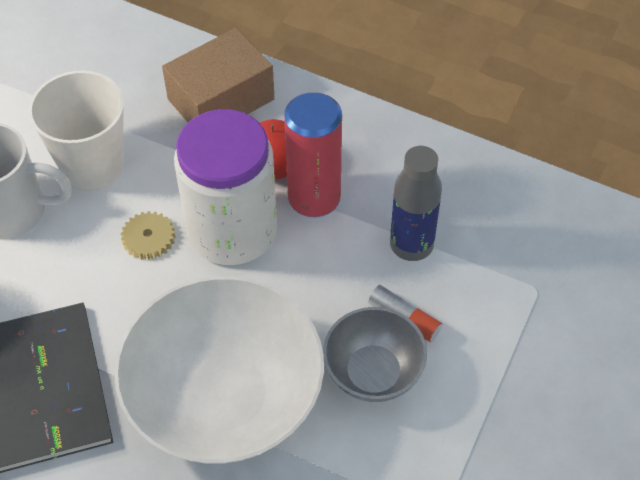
**Planning a pinch grasp on the can: how wide is it in meters?**
0.051 m.

**Please tell me the depth of the bowl at <219, 369> as seen from the camera. Report lengths in meters.**
1.045 m.

**The mug at <23, 186> — depth in meters?**
1.090 m.

